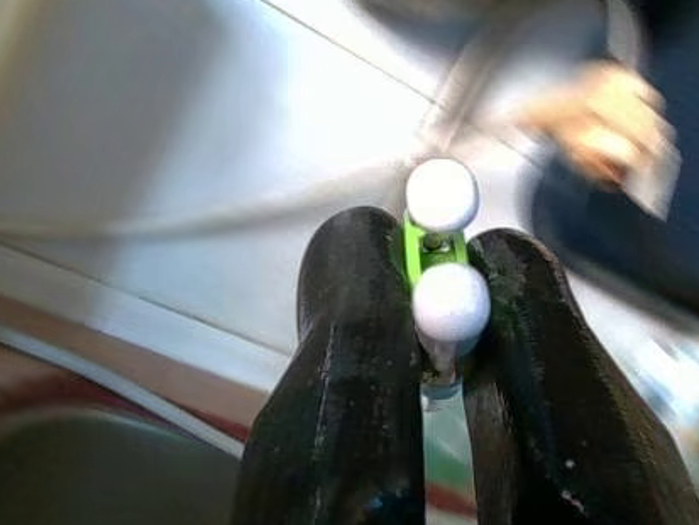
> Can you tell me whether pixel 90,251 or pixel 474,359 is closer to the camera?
pixel 474,359
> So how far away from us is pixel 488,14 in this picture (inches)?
20.7 inches
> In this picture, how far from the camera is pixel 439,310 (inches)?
3.0 inches
